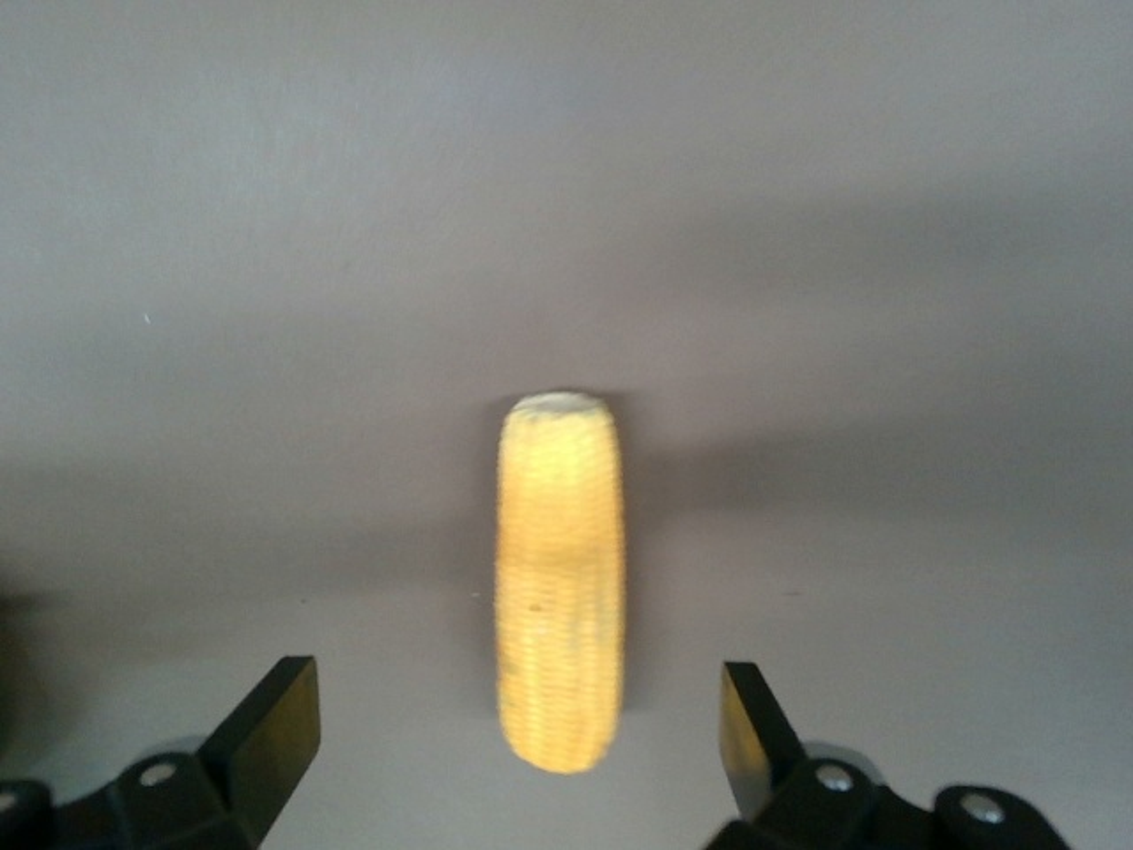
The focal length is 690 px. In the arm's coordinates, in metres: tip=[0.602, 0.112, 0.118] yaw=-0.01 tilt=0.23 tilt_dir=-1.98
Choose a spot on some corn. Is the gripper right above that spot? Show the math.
Corn: pixel (562, 585)
Spot straight below the gripper: (557, 526)
Error right in the picture ≈ 0.001 m
Error up in the picture ≈ -0.022 m
Picture right, in the arm's axes = (cos(yaw), sin(yaw)) = (cos(-0.01), sin(-0.01)) = (1.000, -0.010)
Picture up, in the arm's axes = (-sin(yaw), cos(yaw)) = (0.010, 1.000)
Move = error right × picture right + error up × picture up = 0.001 × (1.000, -0.010) + (-0.022) × (0.010, 1.000) = (0.001, -0.022) m
Goal = tip + move = (0.602, 0.112) + (0.001, -0.022) = (0.603, 0.090) m
Length of the move = √(0.001² + (-0.022)²) = 0.022 m
Lined up (within 0.02 m)? 0.022 ≥ 0.02, so no
